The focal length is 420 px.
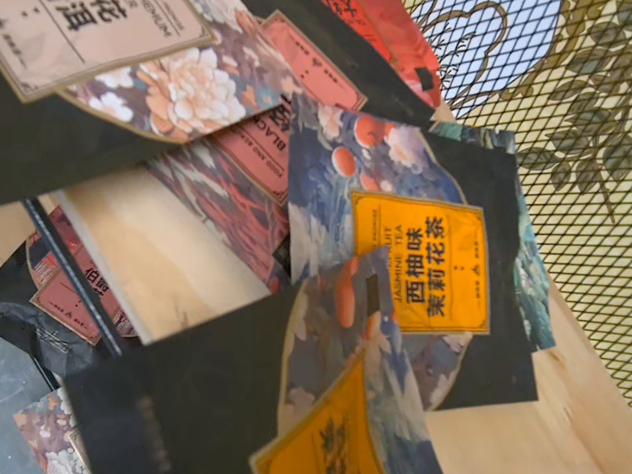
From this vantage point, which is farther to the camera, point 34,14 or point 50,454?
point 50,454

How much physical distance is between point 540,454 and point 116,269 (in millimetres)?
143

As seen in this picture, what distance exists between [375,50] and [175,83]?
0.265ft

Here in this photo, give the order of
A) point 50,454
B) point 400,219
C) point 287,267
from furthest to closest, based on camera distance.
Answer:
1. point 50,454
2. point 400,219
3. point 287,267

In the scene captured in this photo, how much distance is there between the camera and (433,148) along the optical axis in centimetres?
14.7

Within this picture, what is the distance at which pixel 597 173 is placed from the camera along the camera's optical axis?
1.575ft

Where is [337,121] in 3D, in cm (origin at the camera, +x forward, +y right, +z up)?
(12.8, 0.5, 3.1)

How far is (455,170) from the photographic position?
149 millimetres

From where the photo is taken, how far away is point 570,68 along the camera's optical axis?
0.460 m

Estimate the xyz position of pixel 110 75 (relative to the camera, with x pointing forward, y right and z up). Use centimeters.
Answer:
(9.9, -5.0, 3.6)

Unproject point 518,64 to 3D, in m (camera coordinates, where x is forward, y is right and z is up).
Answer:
(0.482, 0.204, 0.162)

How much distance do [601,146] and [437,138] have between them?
0.405m

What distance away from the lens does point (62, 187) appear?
80 millimetres

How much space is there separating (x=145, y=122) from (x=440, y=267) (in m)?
0.092

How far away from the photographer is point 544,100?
0.481 metres

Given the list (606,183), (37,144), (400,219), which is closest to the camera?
(37,144)

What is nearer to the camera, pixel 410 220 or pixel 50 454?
pixel 410 220

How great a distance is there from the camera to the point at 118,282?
0.086 meters

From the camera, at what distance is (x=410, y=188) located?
0.135 m

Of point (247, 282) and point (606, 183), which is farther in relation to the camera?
point (606, 183)

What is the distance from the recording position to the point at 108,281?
0.282ft

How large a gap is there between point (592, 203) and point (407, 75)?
0.412 metres

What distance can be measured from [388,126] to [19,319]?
0.193 metres
